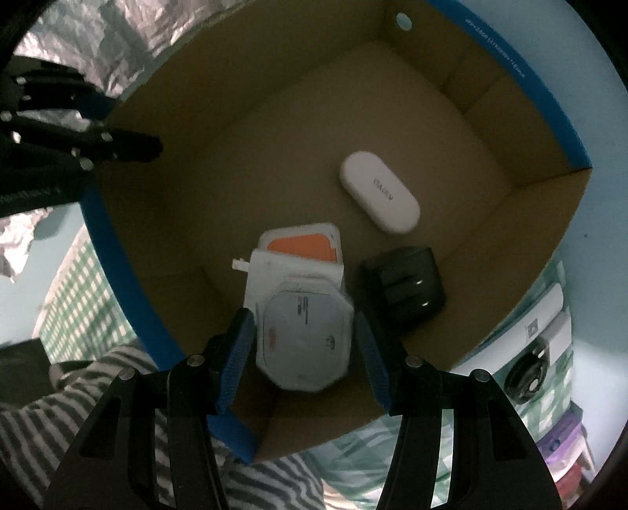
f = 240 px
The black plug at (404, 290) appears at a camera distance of 0.133 meters.
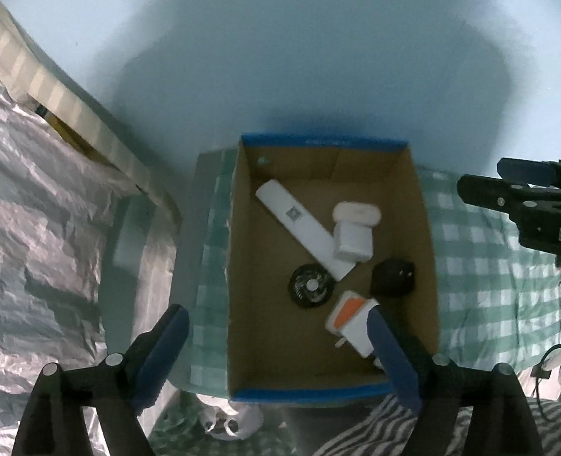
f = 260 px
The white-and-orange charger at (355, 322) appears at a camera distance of 0.285 meters.
